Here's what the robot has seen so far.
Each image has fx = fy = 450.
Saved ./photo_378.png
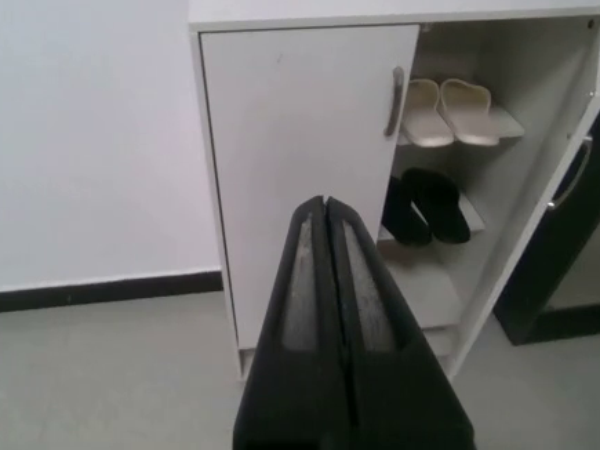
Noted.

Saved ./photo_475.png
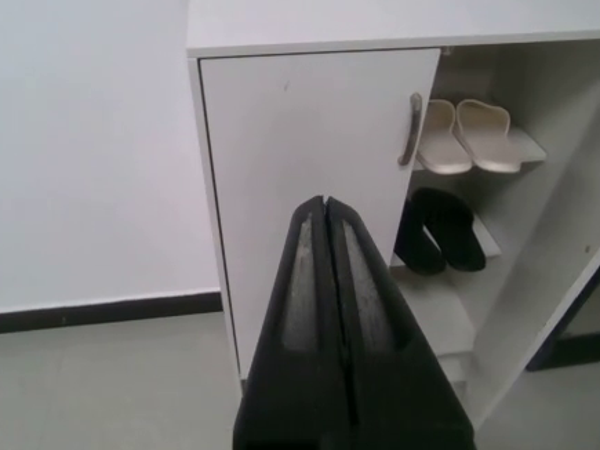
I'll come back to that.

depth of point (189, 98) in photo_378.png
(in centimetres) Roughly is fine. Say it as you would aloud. Eighty-eight centimetres
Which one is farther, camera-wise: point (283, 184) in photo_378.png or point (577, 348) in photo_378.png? Point (577, 348) in photo_378.png
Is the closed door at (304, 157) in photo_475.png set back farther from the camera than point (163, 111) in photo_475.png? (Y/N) N
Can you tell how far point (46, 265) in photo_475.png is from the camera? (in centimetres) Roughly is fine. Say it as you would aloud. One hundred four centimetres
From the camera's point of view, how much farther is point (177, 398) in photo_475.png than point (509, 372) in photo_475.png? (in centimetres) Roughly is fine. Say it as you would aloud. Fifteen centimetres
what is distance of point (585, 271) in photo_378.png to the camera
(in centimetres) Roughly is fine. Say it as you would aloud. One hundred centimetres
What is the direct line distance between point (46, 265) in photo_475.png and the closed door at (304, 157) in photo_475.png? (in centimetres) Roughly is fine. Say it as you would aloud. Seventy-nine centimetres
